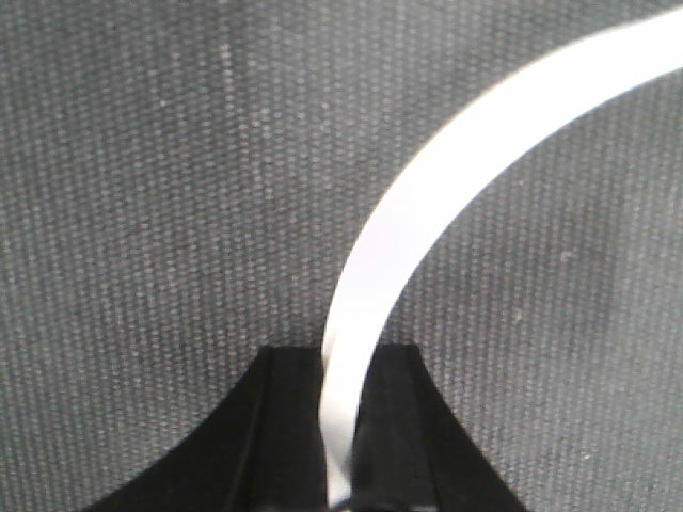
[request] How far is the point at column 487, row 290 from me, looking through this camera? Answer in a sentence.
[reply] The distance from the camera to the point at column 487, row 290 comes out to 0.114 meters.
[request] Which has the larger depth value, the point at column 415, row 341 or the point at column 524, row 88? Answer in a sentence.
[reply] As for the point at column 415, row 341 and the point at column 524, row 88, the farther away is the point at column 415, row 341.
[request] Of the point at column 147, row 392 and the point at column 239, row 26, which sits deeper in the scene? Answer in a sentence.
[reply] From the camera's viewpoint, the farther of the point at column 147, row 392 and the point at column 239, row 26 is the point at column 147, row 392.
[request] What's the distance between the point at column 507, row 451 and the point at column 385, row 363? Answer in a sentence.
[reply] The Euclidean distance from the point at column 507, row 451 to the point at column 385, row 363 measures 0.050 meters.
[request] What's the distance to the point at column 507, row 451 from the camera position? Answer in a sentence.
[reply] Looking through the camera, the point at column 507, row 451 is about 0.127 meters away.
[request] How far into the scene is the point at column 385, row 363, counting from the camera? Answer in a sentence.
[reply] The point at column 385, row 363 appears at a camera distance of 0.099 meters.
